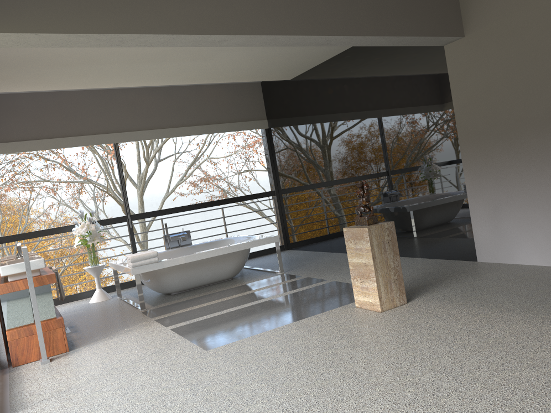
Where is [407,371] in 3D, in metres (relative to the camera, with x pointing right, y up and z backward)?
(0.74, -0.92, -2.75)

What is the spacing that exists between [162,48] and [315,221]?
12.2 ft

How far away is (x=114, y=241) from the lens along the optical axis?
8754 millimetres

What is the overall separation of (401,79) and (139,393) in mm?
4415

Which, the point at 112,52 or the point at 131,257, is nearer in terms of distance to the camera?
the point at 112,52

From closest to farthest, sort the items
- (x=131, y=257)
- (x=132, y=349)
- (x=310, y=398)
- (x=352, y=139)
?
(x=310, y=398)
(x=132, y=349)
(x=131, y=257)
(x=352, y=139)

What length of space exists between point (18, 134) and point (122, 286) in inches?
102

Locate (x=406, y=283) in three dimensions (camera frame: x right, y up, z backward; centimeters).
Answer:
(128, -75, -479)

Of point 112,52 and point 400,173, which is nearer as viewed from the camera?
point 112,52

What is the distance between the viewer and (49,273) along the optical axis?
14.5 feet

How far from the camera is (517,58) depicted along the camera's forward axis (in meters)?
4.46

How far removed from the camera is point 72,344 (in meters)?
4.61

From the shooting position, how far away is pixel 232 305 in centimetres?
511

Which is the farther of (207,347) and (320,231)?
(320,231)

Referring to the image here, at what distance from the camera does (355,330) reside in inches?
142

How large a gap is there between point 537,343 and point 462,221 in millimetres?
2612

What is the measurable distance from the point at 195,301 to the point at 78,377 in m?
2.07

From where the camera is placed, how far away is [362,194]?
4099 millimetres

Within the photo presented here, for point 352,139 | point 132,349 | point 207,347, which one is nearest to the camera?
point 207,347

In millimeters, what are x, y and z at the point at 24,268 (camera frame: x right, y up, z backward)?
(-2172, -540, -4252)

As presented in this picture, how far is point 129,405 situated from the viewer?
9.62ft

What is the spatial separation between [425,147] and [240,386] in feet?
12.2

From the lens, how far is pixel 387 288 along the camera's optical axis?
400 centimetres
